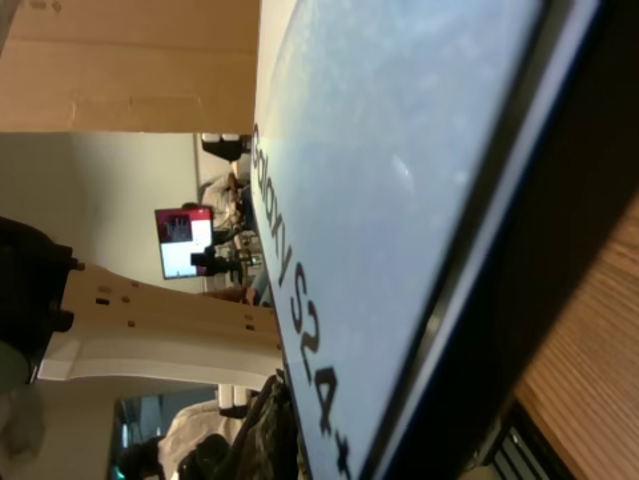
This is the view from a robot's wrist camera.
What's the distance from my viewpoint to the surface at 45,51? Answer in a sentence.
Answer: That's 2.2 feet.
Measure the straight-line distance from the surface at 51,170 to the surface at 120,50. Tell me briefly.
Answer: Roughly 11.1 feet in a straight line.
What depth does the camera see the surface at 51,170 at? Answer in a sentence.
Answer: It's roughly 11.5 feet from the lens.
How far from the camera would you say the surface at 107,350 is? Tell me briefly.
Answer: Depth: 0.9 feet.
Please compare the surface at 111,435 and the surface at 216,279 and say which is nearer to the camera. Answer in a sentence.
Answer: The surface at 216,279 is nearer.
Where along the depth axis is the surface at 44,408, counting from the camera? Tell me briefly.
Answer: Around 12.7 feet.
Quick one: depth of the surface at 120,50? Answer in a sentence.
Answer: I'd estimate 2.3 feet.
